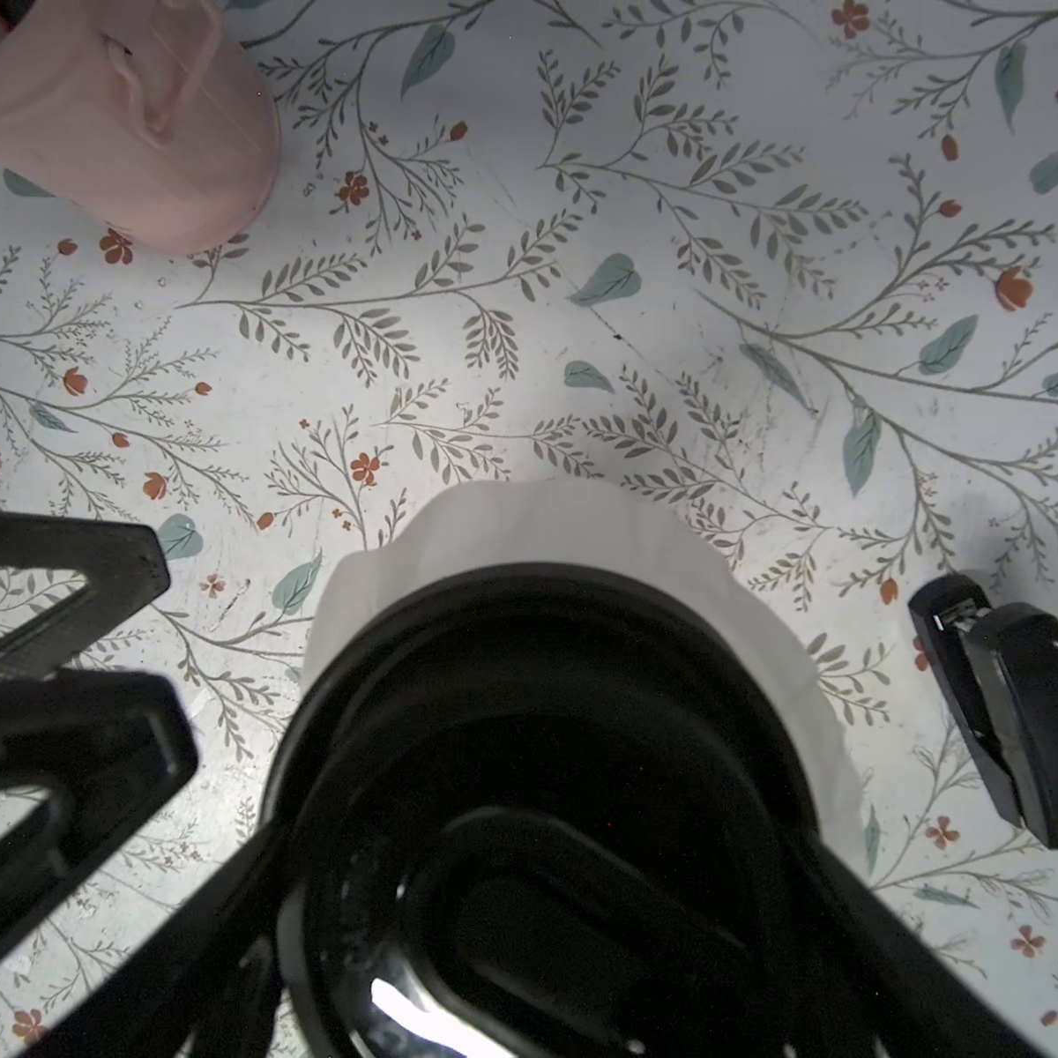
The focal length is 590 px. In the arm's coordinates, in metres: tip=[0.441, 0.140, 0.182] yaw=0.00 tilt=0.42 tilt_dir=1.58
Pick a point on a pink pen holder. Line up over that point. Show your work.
Pink pen holder: at (116, 100)
Spot straight below the gripper: (545, 621)
Error right in the picture ≈ -0.132 m
Error up in the picture ≈ 0.164 m
Picture right, in the arm's axes = (cos(yaw), sin(yaw)) = (cos(0.00), sin(0.00)) = (1.000, 0.000)
Picture up, in the arm's axes = (-sin(yaw), cos(yaw)) = (0.000, 1.000)
Move = error right × picture right + error up × picture up = -0.132 × (1.000, 0.000) + 0.164 × (0.000, 1.000) = (-0.132, 0.164) m
New position = tip + move = (0.441, 0.140) + (-0.132, 0.164) = (0.309, 0.304) m
Distance to move = √((-0.132)² + 0.164²) = 0.211 m
Lined up before moving (within 0.02 m)? 0.211 ≥ 0.02, so no
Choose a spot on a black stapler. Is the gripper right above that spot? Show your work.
Black stapler: at (998, 651)
Spot straight below the gripper: (545, 621)
Error right in the picture ≈ 0.170 m
Error up in the picture ≈ 0.001 m
Picture right, in the arm's axes = (cos(yaw), sin(yaw)) = (cos(0.00), sin(0.00)) = (1.000, 0.000)
Picture up, in the arm's axes = (-sin(yaw), cos(yaw)) = (0.000, 1.000)
Move = error right × picture right + error up × picture up = 0.170 × (1.000, 0.000) + 0.001 × (0.000, 1.000) = (0.170, 0.001) m
New position = tip + move = (0.441, 0.140) + (0.170, 0.001) = (0.611, 0.141) m
Distance to move = √(0.170² + 0.001²) = 0.170 m
Lined up (within 0.02 m)? 0.170 ≥ 0.02, so no
